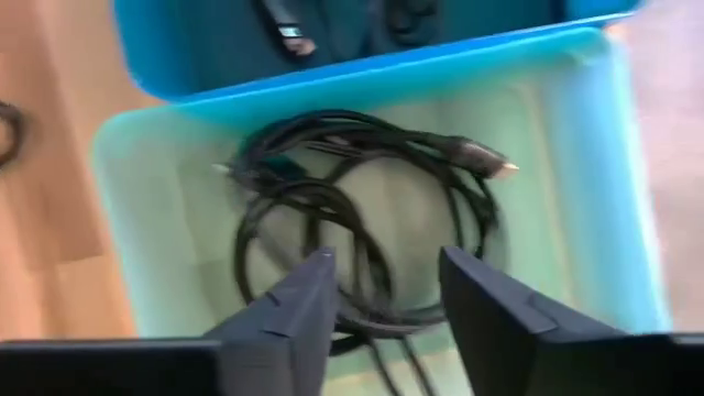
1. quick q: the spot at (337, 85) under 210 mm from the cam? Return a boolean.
True
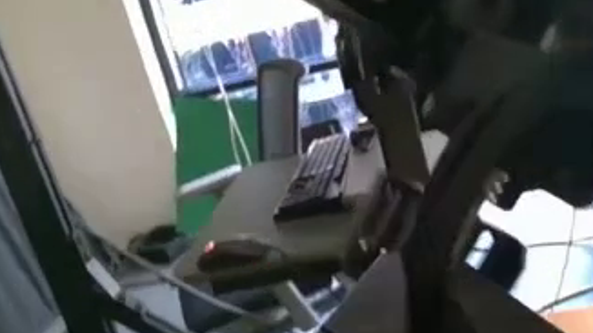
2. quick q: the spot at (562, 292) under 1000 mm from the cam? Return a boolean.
False
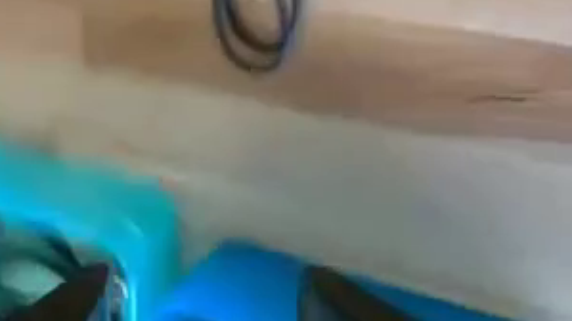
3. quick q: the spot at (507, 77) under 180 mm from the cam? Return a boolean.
False
